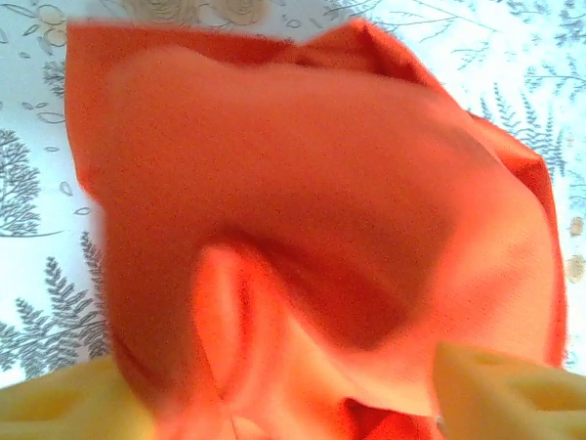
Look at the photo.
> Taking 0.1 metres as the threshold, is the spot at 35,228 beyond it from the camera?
Yes.
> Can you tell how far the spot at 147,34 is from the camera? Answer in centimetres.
Roughly 18.0 centimetres from the viewpoint.
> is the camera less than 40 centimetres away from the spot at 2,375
Yes.
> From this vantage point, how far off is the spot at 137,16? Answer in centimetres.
18.3 centimetres or so.
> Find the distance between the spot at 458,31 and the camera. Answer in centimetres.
It's about 28.1 centimetres away.
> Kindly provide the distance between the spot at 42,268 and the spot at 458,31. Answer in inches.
Around 12.1 inches, point to point.
